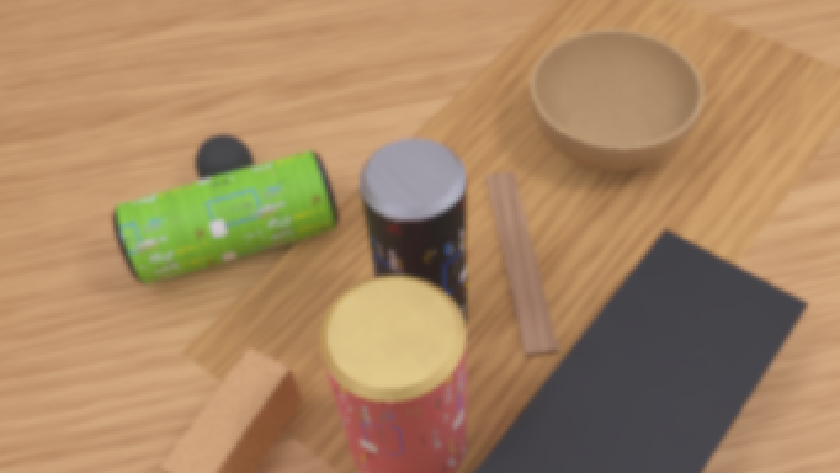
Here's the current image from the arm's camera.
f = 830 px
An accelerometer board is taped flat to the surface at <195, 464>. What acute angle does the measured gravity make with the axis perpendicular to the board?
Approx. 0°.
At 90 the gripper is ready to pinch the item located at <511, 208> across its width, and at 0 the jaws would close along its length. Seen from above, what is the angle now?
Approx. 82°.
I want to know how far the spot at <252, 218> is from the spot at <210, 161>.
Approx. 67 mm.
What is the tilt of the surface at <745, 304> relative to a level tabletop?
Approx. 0°.
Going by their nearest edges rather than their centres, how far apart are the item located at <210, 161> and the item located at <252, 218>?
Approx. 7 mm.
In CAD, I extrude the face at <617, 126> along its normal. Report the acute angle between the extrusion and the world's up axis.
Approx. 0°.
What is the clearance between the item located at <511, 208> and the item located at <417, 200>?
Approx. 30 mm.
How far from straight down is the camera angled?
Approx. 38°.
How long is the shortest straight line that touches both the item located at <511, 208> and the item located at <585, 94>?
Approx. 31 mm.
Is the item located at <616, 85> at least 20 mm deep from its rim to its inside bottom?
Yes.
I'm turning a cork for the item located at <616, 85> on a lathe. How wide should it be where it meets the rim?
Approx. 109 mm.
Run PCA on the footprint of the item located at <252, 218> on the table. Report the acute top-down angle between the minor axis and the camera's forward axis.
Approx. 19°.
